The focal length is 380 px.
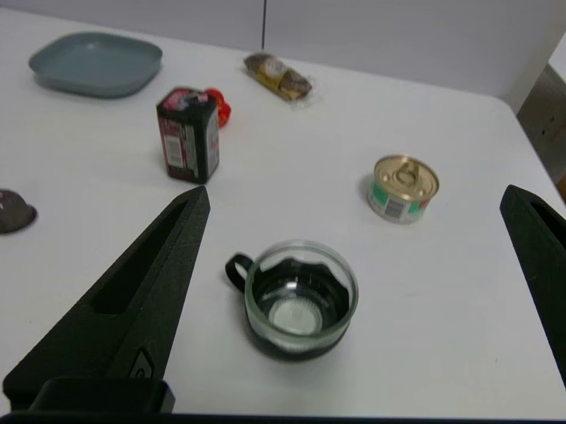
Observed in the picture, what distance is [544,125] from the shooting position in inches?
33.71

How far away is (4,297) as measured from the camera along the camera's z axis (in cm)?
29.0

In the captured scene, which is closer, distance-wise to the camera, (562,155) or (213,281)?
(213,281)

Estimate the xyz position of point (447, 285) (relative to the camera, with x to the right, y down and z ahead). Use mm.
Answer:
(146, 65, 325)

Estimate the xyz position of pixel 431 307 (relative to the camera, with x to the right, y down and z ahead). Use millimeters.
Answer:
(124, 80, 308)

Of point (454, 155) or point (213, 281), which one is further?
point (454, 155)

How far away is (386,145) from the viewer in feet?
1.534

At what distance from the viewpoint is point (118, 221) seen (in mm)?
349

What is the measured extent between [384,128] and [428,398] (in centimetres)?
34.3

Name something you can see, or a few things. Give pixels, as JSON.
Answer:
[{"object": "red duck", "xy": [222, 106]}]

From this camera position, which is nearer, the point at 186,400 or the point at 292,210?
the point at 186,400

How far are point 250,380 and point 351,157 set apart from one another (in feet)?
0.902

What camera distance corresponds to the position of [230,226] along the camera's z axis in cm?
35.4

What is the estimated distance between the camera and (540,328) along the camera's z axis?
0.982 feet

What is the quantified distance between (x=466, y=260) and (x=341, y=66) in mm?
388

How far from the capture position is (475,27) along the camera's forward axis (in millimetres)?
527

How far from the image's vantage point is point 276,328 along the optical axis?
231mm

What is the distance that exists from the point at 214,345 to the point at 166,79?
386mm
